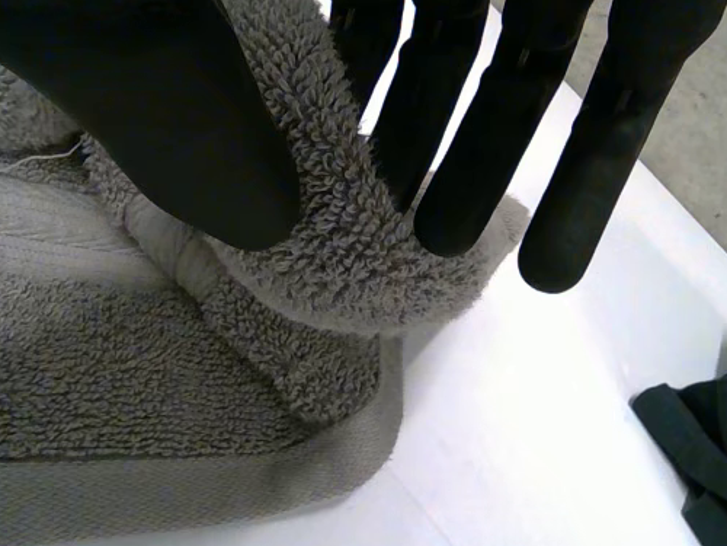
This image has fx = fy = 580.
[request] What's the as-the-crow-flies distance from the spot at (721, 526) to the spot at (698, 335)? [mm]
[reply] 179
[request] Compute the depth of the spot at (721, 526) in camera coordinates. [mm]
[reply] 256
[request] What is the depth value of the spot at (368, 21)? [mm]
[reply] 129
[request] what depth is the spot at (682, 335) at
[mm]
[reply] 386
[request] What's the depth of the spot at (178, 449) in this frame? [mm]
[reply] 153
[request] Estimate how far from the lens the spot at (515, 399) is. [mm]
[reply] 250
